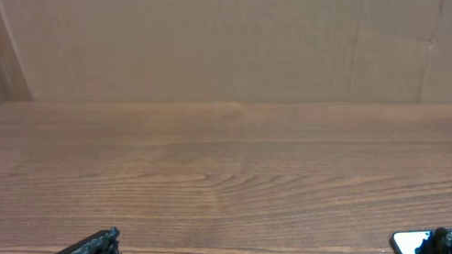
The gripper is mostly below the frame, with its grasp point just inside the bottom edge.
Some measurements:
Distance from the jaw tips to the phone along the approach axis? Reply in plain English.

15.5 cm forward.

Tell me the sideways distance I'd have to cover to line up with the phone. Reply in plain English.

14.5 cm right, approximately.

